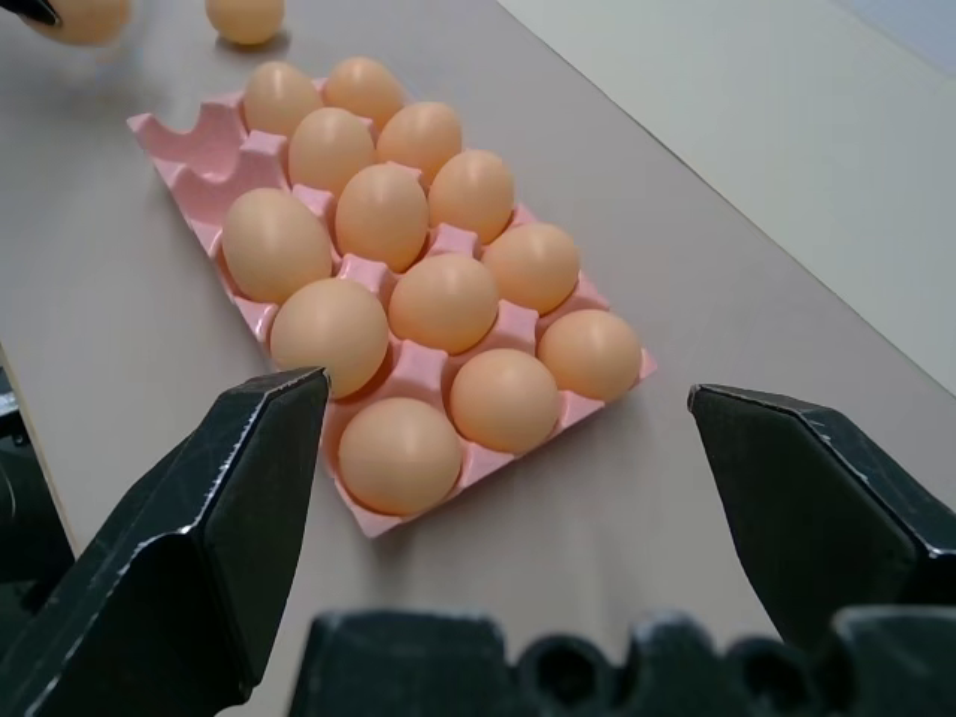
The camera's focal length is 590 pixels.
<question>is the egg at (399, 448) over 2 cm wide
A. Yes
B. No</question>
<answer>A.</answer>
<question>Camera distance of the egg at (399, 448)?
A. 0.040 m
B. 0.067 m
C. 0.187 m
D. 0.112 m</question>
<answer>C.</answer>
